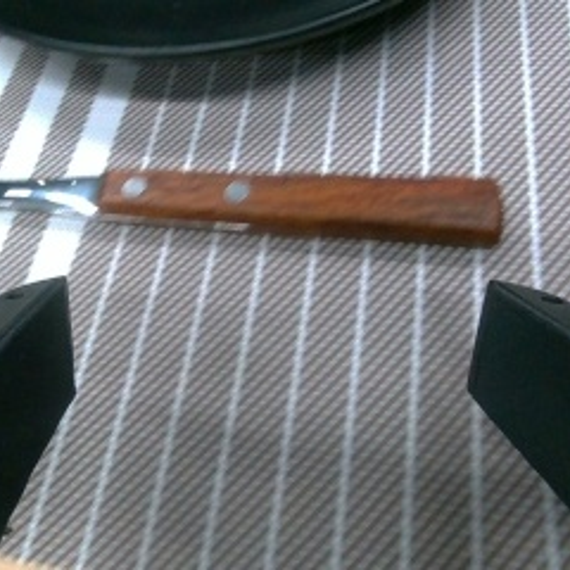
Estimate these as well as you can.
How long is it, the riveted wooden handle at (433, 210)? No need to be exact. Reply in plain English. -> Estimated 4 inches.
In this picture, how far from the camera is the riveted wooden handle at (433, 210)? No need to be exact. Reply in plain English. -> 5 inches from the camera.
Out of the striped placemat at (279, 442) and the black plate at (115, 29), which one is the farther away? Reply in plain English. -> The black plate is further away.
